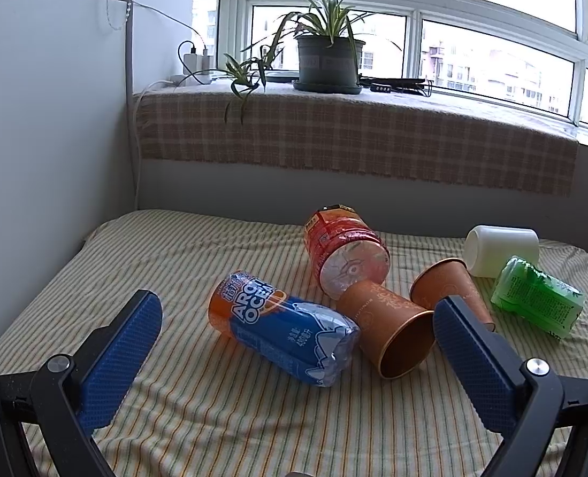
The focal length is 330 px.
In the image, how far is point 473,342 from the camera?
8.0 centimetres

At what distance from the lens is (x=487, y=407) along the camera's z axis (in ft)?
0.22

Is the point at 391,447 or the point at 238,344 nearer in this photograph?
the point at 391,447

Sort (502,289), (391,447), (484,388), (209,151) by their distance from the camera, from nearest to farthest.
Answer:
1. (484,388)
2. (391,447)
3. (502,289)
4. (209,151)

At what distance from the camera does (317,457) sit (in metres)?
0.20

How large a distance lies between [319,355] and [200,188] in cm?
46.7

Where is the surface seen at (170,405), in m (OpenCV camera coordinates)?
(-0.099, 0.138, 0.229)

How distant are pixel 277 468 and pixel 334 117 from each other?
506mm

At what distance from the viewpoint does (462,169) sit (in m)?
0.54

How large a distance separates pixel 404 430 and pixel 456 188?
1.537ft

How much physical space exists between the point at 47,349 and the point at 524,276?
513 mm

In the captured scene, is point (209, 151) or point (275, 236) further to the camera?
point (209, 151)

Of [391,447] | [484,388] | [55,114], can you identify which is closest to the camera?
[484,388]

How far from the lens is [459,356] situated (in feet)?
0.28

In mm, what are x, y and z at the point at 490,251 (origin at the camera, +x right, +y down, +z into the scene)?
(250, 23, 368)

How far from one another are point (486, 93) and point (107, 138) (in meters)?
1.40

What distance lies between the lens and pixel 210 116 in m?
0.55

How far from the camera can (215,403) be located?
0.24 metres

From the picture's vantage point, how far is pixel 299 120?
0.54 metres

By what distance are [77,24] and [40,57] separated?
98mm

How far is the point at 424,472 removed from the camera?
0.18 m

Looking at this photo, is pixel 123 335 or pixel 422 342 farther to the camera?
pixel 422 342

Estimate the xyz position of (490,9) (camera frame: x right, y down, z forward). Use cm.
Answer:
(81.3, -90.4, 91.8)
